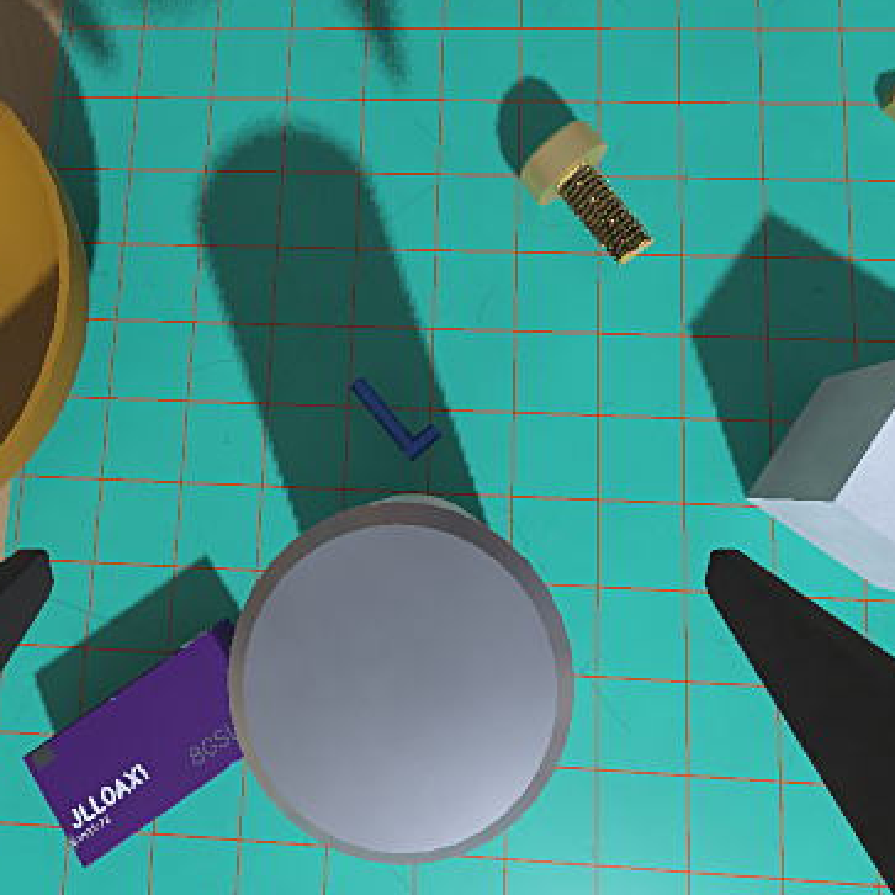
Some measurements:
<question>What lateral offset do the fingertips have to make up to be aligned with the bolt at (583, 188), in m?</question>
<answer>Right: 0.071 m.</answer>
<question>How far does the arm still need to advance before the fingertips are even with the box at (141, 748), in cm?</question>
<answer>7.9 cm.</answer>
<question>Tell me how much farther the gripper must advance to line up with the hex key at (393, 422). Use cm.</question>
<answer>14.0 cm.</answer>
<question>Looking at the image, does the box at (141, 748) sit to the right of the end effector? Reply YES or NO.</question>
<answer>NO.</answer>
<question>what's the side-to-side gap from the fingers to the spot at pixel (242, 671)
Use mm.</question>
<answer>Left: 26 mm.</answer>
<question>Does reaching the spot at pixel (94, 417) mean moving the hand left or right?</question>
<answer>Left.</answer>
